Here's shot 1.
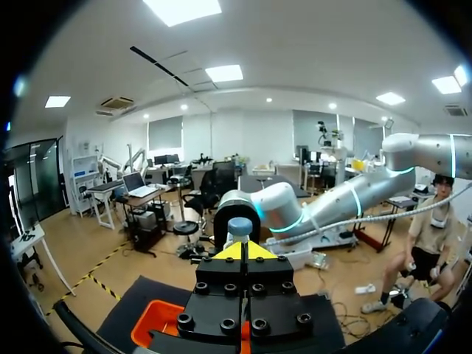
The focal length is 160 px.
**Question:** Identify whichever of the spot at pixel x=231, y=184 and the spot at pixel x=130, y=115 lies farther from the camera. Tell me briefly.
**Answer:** the spot at pixel x=130, y=115

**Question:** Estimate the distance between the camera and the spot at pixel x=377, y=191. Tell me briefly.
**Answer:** Around 0.29 m.

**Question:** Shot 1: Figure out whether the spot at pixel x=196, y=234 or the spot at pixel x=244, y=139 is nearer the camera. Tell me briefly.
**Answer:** The spot at pixel x=196, y=234, I think.

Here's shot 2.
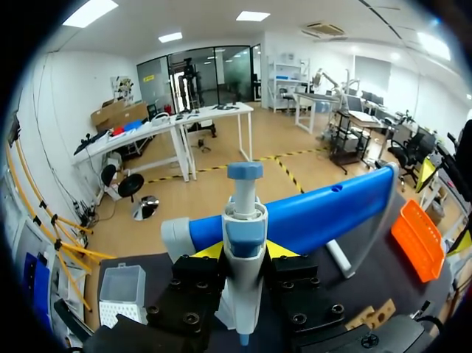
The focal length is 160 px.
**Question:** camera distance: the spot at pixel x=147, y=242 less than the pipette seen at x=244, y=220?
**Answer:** no

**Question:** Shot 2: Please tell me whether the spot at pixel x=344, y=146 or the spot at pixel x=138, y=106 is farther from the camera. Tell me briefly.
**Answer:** Probably the spot at pixel x=138, y=106.

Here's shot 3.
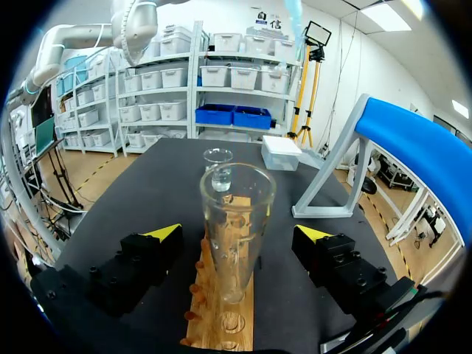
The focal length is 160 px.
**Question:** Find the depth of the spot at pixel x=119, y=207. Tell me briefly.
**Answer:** Depth: 0.27 m.

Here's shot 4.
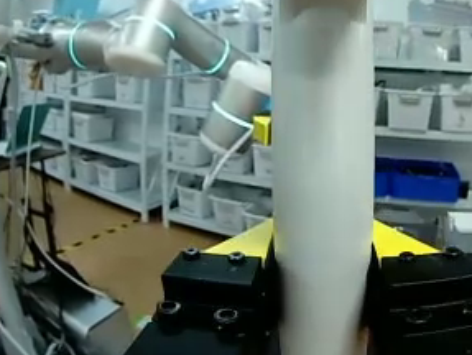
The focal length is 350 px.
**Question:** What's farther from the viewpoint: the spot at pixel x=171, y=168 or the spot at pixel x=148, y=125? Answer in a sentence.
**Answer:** The spot at pixel x=148, y=125 is farther.

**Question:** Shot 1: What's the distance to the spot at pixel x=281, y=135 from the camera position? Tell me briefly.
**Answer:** Somewhere near 4.71 m.

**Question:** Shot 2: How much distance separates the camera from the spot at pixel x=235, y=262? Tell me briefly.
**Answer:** Roughly 0.10 m from the viewpoint.

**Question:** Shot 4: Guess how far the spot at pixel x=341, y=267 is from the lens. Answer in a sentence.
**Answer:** I'd estimate 0.10 m.

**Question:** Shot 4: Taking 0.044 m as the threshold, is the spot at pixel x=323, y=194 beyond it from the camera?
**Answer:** yes

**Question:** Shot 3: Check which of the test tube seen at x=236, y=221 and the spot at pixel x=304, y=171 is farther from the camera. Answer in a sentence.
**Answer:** The spot at pixel x=304, y=171 is further.

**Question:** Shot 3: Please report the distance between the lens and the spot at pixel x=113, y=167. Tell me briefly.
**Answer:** 1.68 m.

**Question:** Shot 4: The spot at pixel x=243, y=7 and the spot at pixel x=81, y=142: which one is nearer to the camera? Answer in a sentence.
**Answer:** The spot at pixel x=243, y=7 is closer to the camera.

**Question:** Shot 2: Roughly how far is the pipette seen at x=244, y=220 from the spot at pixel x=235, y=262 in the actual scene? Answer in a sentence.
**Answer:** I get 0.03 m.

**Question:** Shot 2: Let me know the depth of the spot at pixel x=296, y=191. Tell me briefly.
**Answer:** About 1.59 m from the camera.

